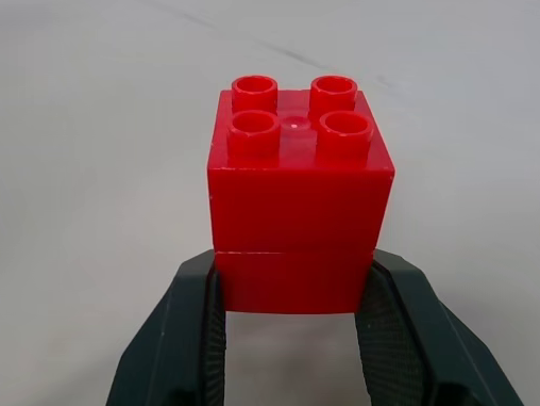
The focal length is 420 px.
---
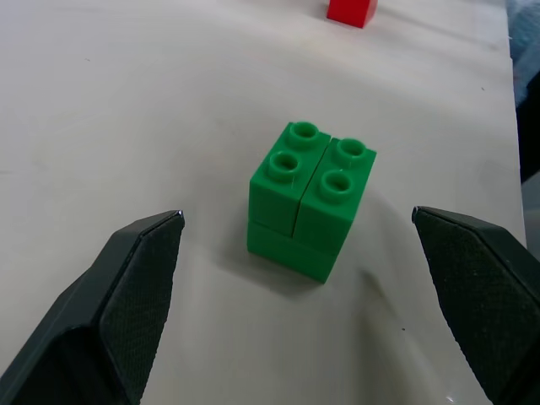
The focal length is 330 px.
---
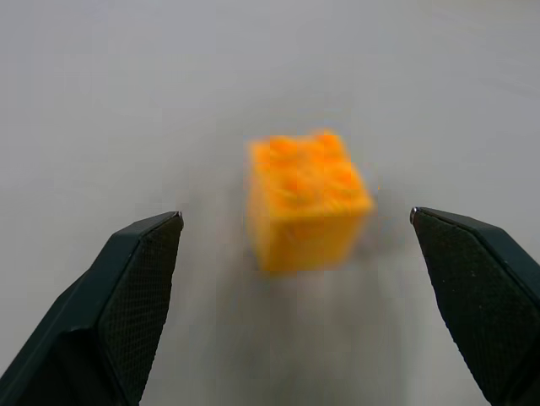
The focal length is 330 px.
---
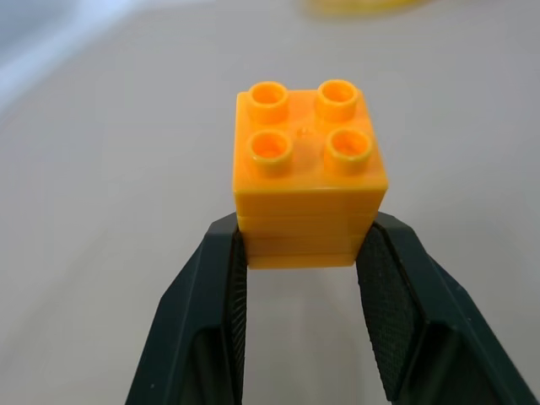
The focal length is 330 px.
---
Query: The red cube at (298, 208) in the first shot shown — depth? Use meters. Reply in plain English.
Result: Seen from the camera, the red cube at (298, 208) in the first shot shown lies at a depth of 0.07 m.
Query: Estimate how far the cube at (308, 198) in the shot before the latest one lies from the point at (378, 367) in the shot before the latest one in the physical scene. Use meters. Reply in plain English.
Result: Going straight from the point at (378, 367) in the shot before the latest one to the cube at (308, 198) in the shot before the latest one covers 0.06 m.
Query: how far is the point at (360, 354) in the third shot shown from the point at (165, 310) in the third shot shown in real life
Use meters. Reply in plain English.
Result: The estimated distance from the point at (360, 354) in the third shot shown to the point at (165, 310) in the third shot shown is 0.07 m.
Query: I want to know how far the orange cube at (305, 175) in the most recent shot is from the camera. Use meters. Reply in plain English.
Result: The orange cube at (305, 175) in the most recent shot has a depth from the camera of 0.07 m.
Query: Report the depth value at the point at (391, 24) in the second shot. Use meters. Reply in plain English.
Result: The depth at the point at (391, 24) in the second shot is 0.26 m.
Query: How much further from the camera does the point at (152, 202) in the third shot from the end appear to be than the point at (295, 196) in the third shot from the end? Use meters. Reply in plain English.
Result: Compared with the point at (295, 196) in the third shot from the end, the point at (152, 202) in the third shot from the end is farther from the lens by 0.04 m.
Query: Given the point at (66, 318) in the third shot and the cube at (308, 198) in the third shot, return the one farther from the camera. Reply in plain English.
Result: Between the point at (66, 318) in the third shot and the cube at (308, 198) in the third shot, the more distant from the lens is the cube at (308, 198) in the third shot.
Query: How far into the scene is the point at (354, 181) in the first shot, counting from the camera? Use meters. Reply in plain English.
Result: The range from the camera to the point at (354, 181) in the first shot is 0.07 m.
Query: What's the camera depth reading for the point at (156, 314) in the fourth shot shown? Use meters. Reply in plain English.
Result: The camera sees the point at (156, 314) in the fourth shot shown at a depth of 0.06 m.
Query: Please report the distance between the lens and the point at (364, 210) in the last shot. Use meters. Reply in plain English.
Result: From where the picture was taken, the point at (364, 210) in the last shot is about 0.07 m away.
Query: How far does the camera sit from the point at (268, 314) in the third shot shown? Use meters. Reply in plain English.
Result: The distance between the camera and the point at (268, 314) in the third shot shown comes out to 0.12 m.
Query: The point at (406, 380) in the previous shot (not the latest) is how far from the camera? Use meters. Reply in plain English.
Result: The distance between the camera and the point at (406, 380) in the previous shot (not the latest) comes out to 0.11 m.
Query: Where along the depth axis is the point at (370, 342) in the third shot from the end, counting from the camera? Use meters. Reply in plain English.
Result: The photo places the point at (370, 342) in the third shot from the end at a depth of 0.10 m.
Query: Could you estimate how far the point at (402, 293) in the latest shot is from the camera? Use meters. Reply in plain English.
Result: The z-distance from the camera to the point at (402, 293) in the latest shot is 0.06 m.
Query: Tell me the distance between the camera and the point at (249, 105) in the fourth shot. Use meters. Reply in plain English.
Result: The point at (249, 105) in the fourth shot lies at roughly 0.08 m from the camera.
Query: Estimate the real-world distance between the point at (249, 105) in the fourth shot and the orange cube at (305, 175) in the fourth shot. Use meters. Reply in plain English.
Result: The real-world distance between the point at (249, 105) in the fourth shot and the orange cube at (305, 175) in the fourth shot is approximately 0.02 m.
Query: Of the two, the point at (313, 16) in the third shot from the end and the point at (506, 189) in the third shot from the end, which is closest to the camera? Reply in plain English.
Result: The point at (313, 16) in the third shot from the end and the point at (506, 189) in the third shot from the end differ in depth, and the closer of them is the point at (506, 189) in the third shot from the end.
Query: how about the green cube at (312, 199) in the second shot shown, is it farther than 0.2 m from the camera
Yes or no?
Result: no
